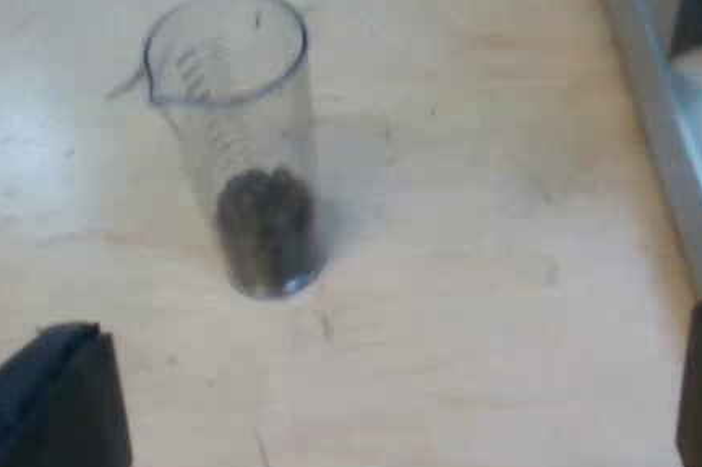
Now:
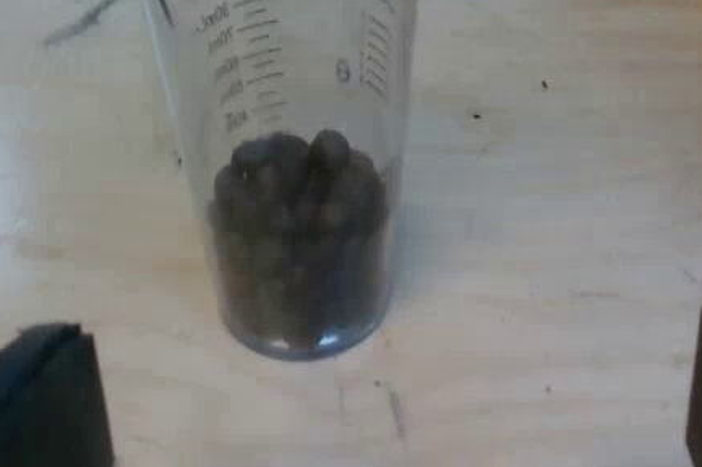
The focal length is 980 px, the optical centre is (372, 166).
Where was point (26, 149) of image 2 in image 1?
[104, 173]
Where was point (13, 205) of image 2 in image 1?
[101, 210]
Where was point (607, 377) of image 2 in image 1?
[447, 300]
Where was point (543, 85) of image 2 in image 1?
[433, 110]
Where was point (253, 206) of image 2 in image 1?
[236, 223]
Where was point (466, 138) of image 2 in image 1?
[378, 152]
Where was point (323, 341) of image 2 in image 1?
[286, 288]
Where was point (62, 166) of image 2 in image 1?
[127, 183]
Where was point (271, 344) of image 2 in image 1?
[256, 292]
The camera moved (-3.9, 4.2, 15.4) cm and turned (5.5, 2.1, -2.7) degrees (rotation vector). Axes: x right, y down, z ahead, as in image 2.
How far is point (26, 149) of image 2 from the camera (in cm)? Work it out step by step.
In image 1: (104, 173)
Lens distortion: small
Without the rotation = (104, 173) rotated by (-5.5, -2.1, 2.7) degrees = (61, 254)
Disparity in y = 254 - 149 = 105 px
Pixels from centre = 254 - 166 = 88 px
Depth = (focal length × move down - pixels from centre × move ahead) / disparity = (980 × 4.2 - 88 × 15.4) / 105 = (4116 - 1355.2) / 105 = 2760.8 / 105 = 26.3 cm
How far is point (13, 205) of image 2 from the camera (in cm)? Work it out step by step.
In image 1: (101, 210)
Lens distortion: small
Without the rotation = (101, 210) rotated by (-5.5, -2.1, 2.7) degrees = (55, 292)
Disparity in y = 292 - 205 = 87 px
Pixels from centre = 292 - 166 = 126 px
Depth = (focal length × move down - pixels from centre × move ahead) / disparity = (980 × 4.2 - 126 × 15.4) / 87 = (4116 - 1940.4) / 87 = 2175.6 / 87 = 25.0 cm
